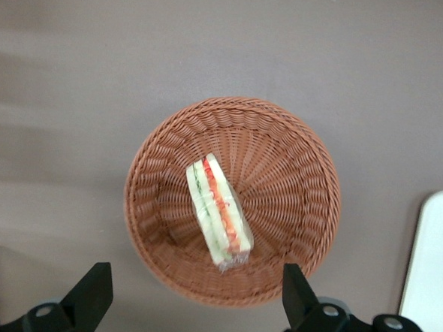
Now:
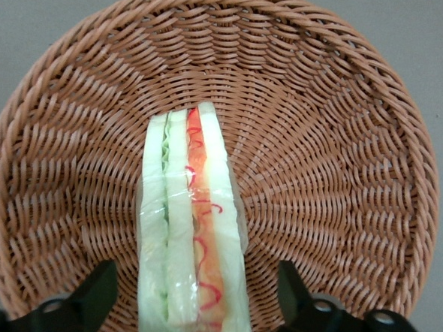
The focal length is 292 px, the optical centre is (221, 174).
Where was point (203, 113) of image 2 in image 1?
[209, 160]
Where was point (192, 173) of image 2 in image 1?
[213, 192]
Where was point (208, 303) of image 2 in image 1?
[232, 239]
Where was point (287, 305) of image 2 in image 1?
on the gripper
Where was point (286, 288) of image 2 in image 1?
on the gripper
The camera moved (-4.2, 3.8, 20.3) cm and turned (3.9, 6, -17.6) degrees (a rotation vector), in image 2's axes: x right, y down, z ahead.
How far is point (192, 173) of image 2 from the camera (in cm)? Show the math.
In image 1: (213, 192)
Lens distortion: small
Without the rotation = (213, 192) rotated by (-3.9, -6, 17.6) degrees = (174, 204)
Disparity in y = 204 - 173 = 31 px
Pixels from centre = 204 - 174 = 30 px
Depth = (focal length × move down - pixels from centre × move ahead) / disparity = (292 × 3.8 - 30 × 20.3) / 31 = (1109.6 - 609) / 31 = 500.6 / 31 = 16.1 cm
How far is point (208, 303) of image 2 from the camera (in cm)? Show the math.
In image 1: (232, 239)
Lens distortion: small
Without the rotation = (232, 239) rotated by (-3.9, -6, 17.6) degrees = (178, 256)
Disparity in y = 256 - 303 = -47 px
Pixels from centre = 256 - 174 = 82 px
Depth = (focal length × move down - pixels from centre × move ahead) / disparity = (292 × 3.8 - 82 × 20.3) / (-47) = (1109.6 - 1664.6) / (-47) = -555 / (-47) = 11.8 cm
